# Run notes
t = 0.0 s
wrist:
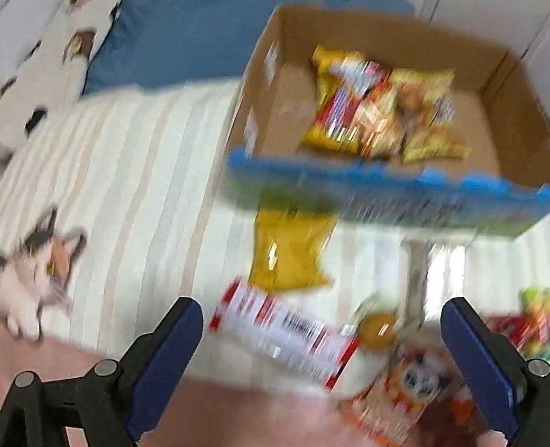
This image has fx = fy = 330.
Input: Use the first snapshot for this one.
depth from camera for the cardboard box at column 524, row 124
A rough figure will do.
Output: roughly 12 in
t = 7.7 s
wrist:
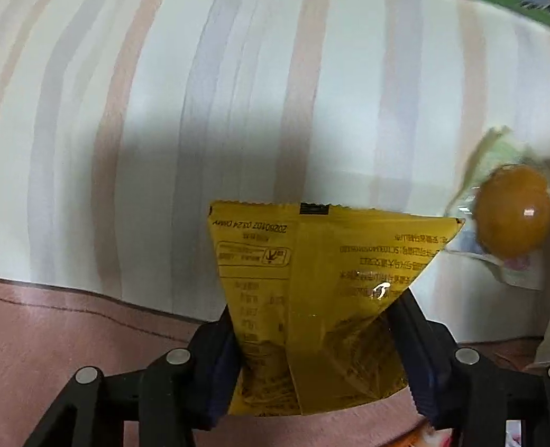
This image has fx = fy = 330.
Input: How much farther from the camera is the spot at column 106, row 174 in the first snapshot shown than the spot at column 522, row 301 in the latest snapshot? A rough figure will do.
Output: 9 in
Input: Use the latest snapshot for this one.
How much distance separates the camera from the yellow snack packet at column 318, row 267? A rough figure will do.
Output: roughly 3 in
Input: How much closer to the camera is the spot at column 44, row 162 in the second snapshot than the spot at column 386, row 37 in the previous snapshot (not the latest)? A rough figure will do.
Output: 9 in
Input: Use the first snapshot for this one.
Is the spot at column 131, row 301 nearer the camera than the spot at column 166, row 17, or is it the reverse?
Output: the spot at column 131, row 301
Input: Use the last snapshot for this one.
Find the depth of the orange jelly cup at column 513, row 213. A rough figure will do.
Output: roughly 4 in
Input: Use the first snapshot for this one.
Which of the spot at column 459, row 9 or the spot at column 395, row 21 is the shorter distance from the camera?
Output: the spot at column 395, row 21
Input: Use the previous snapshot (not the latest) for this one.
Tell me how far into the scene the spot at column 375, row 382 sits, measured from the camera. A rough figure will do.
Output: roughly 11 in
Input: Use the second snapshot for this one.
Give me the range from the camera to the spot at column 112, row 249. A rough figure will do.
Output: roughly 5 in
